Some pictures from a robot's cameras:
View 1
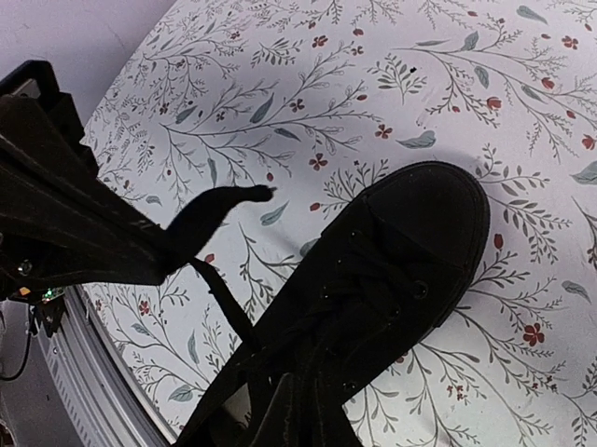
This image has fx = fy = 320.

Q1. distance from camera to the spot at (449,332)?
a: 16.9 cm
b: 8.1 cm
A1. a

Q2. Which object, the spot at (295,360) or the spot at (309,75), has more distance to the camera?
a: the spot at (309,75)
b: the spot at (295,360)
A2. a

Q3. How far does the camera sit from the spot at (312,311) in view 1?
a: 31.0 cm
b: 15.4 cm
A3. b

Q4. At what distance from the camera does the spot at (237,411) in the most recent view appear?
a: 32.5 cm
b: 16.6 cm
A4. b

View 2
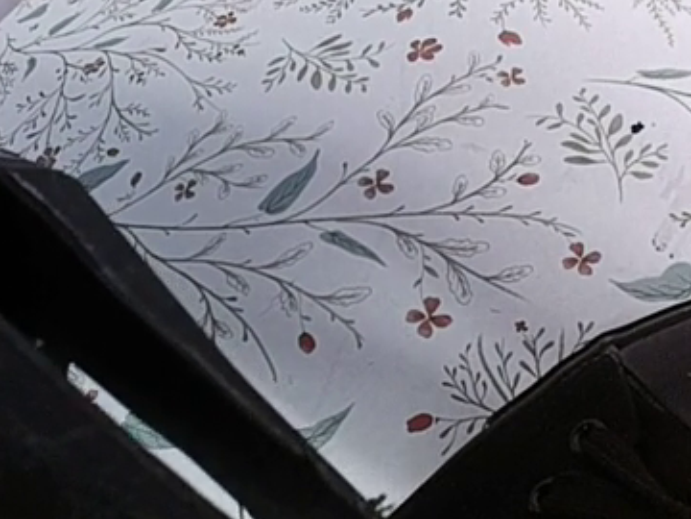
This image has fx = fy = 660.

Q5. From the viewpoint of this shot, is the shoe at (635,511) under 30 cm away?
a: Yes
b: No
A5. a

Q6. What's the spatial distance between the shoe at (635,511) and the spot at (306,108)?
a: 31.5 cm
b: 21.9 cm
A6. b

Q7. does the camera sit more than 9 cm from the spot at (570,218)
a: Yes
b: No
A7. a

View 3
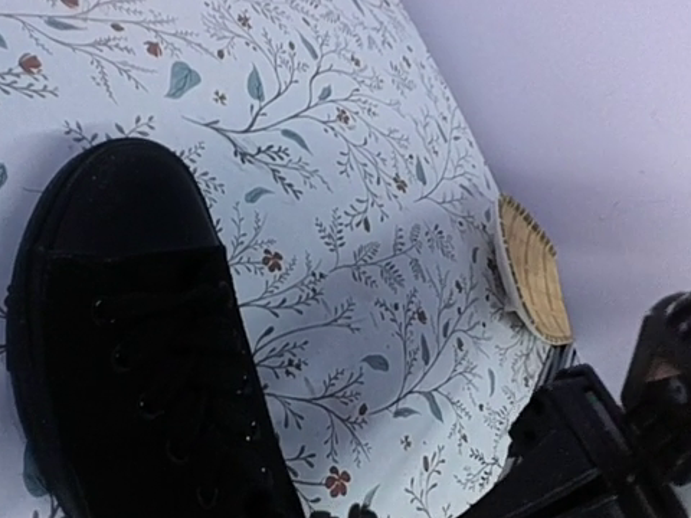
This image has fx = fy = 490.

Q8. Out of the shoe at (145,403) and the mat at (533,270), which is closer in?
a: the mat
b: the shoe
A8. b

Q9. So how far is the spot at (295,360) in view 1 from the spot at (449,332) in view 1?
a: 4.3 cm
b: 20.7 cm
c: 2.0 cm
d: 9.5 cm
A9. d

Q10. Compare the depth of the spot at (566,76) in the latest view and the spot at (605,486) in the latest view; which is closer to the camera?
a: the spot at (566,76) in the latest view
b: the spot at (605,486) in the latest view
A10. b

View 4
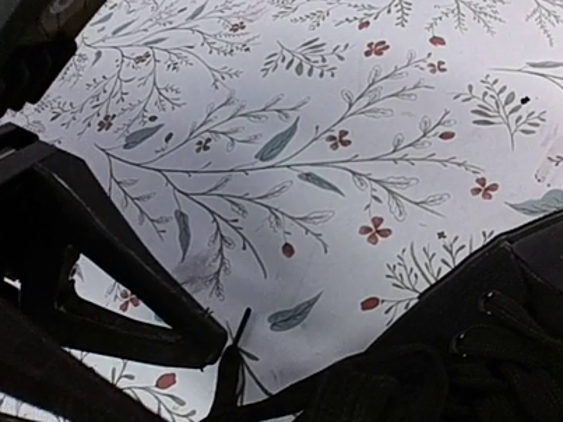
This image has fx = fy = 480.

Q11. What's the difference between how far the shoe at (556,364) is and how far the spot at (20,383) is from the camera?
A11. 2.8 cm.

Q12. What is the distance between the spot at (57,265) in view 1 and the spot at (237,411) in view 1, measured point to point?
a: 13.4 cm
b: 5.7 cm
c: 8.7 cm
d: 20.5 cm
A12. a

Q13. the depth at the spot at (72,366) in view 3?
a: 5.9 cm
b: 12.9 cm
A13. b

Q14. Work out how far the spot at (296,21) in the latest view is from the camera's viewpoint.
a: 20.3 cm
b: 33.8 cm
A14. b

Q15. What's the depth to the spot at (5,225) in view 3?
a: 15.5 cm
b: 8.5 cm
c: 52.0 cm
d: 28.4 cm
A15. a

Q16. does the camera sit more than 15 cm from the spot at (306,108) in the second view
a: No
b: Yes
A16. b

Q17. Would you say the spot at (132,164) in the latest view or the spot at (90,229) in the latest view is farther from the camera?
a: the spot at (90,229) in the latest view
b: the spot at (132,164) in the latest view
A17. b

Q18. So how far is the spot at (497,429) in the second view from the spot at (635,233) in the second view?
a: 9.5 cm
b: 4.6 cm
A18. a

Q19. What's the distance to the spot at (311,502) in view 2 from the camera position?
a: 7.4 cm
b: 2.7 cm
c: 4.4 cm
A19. a

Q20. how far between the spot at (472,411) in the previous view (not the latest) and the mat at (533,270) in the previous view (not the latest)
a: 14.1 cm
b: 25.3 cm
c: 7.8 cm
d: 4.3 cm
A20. b

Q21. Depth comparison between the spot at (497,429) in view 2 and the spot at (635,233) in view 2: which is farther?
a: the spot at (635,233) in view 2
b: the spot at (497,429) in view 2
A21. a

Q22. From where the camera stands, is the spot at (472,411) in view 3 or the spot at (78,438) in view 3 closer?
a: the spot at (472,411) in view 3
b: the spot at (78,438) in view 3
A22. b

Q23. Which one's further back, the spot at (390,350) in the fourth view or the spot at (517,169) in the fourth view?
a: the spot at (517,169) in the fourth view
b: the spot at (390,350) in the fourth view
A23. a

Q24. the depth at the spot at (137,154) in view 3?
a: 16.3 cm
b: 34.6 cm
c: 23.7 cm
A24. a

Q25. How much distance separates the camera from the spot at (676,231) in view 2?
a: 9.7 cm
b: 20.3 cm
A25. b

